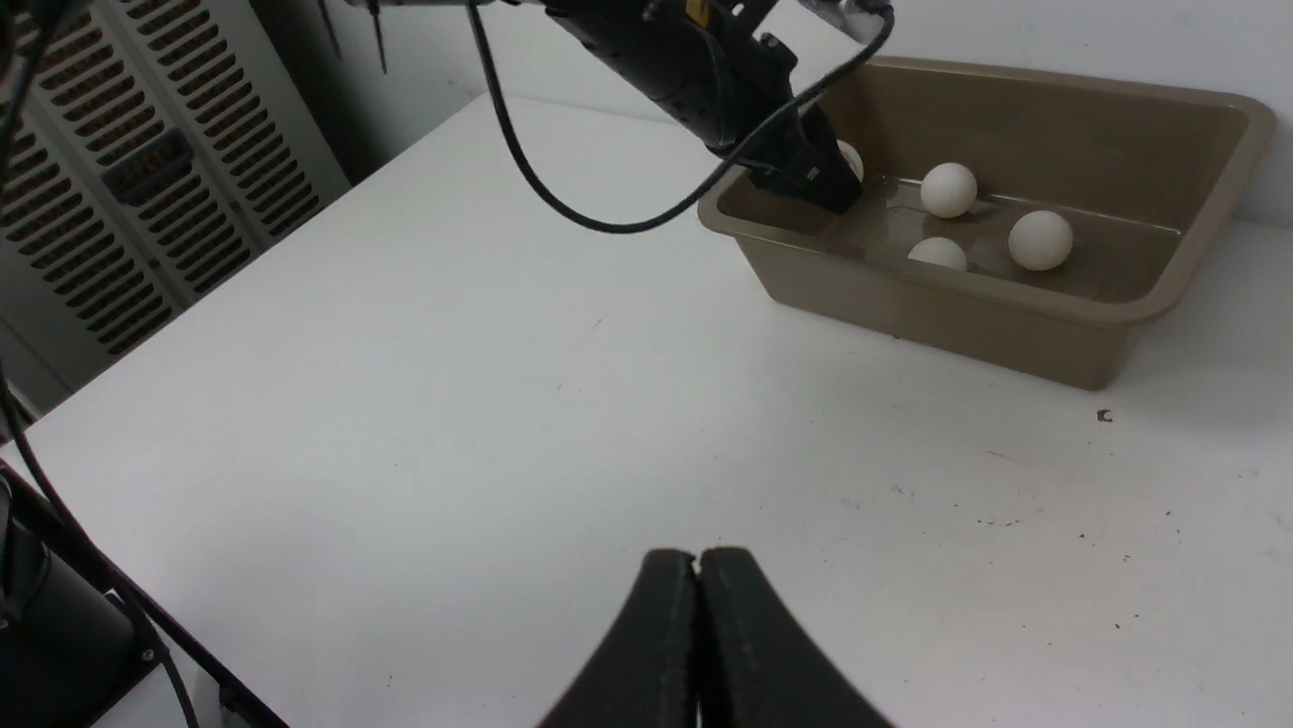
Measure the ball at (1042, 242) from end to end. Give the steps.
Real span ≈ 4.0 cm
Edge pixels: (1019, 219), (1062, 262)
Apparent span = √((1062 − 1019)² + (262 − 219)²) = 61 px
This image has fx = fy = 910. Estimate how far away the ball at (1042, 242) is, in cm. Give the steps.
Depth = focal length × real span ÷ apparent span = 910 × 4.0 ÷ 61 = 59.7 cm
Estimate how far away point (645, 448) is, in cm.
60.8
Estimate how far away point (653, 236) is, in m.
0.778
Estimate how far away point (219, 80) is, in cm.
100.8
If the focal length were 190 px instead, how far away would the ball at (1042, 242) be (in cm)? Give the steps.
Depth = focal length × real span ÷ apparent span = 190 × 4.0 ÷ 61 = 12.5 cm
